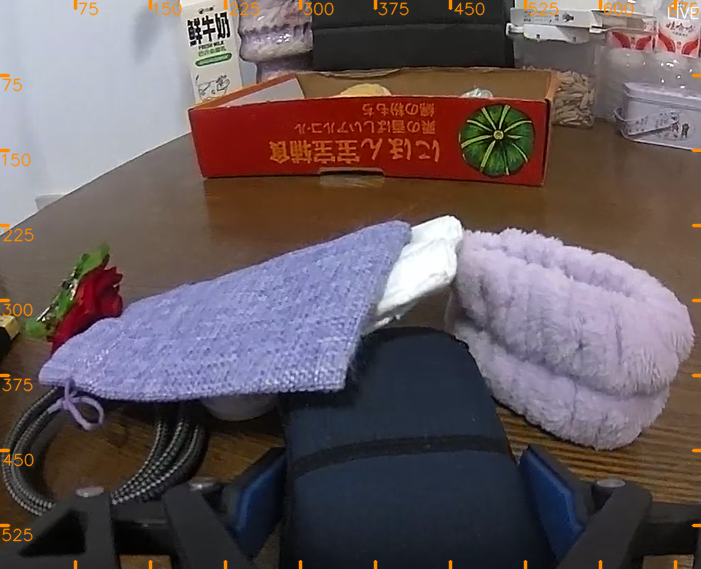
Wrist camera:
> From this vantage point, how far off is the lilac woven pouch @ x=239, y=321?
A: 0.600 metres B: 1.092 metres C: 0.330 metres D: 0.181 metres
D: 0.181 metres
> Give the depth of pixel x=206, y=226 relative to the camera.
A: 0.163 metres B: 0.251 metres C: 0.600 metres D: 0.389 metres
D: 0.389 metres
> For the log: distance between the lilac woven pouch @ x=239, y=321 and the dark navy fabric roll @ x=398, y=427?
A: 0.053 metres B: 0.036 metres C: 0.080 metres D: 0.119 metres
C: 0.080 metres
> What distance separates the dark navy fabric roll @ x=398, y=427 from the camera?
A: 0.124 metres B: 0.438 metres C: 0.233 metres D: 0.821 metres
A: 0.124 metres
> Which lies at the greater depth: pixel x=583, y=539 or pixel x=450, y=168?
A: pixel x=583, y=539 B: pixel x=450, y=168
B: pixel x=450, y=168
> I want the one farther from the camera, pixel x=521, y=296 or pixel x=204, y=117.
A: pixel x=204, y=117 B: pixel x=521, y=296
A: pixel x=204, y=117
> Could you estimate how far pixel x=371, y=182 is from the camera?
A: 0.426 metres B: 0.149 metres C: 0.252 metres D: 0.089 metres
A: 0.426 metres
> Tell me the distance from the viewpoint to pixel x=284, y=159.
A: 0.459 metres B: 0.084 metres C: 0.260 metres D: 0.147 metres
A: 0.459 metres
